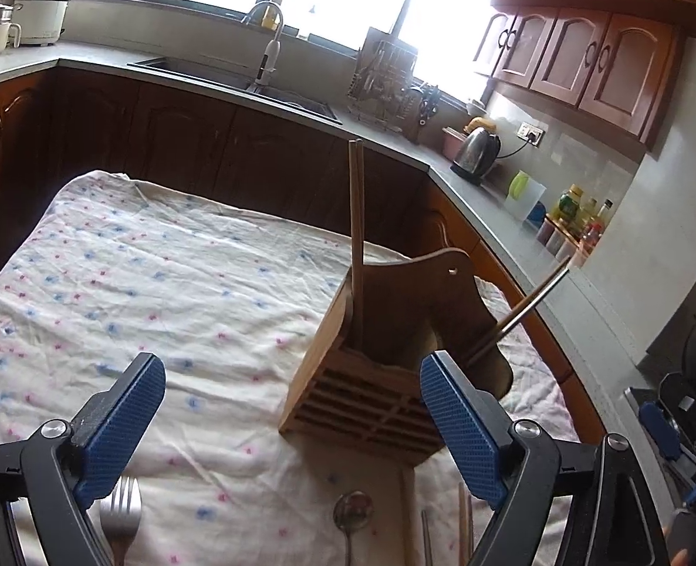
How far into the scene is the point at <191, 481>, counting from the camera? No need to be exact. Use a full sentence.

In camera coordinates, the point at <191, 481> has a depth of 22 cm.

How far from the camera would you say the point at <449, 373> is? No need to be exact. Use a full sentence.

The image puts the point at <449, 373> at a depth of 10 cm.

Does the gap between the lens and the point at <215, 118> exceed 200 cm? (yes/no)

No.

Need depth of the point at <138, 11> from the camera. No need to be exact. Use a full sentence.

From the viewpoint of this photo, the point at <138, 11> is 113 cm away.

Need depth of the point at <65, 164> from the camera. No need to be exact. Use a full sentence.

The depth at the point at <65, 164> is 100 cm.

